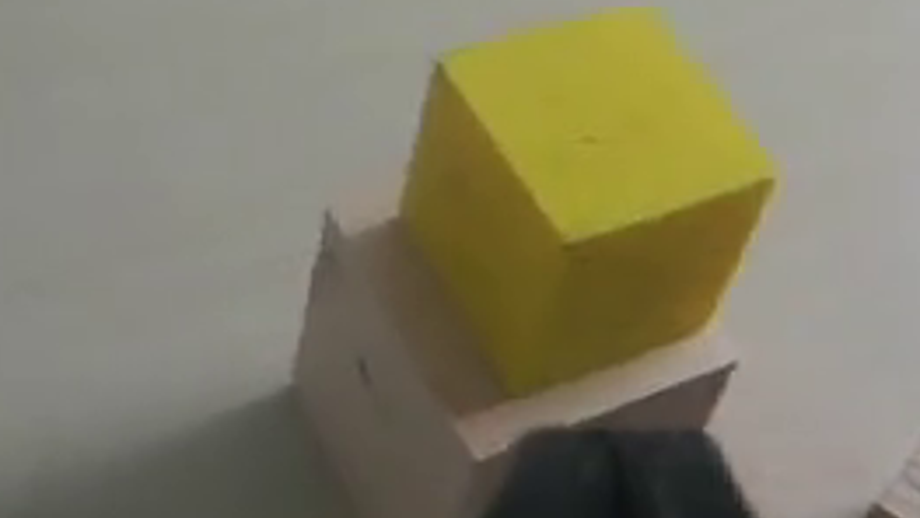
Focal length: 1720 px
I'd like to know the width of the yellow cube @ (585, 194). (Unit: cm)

7.9

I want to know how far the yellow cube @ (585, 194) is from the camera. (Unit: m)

0.370

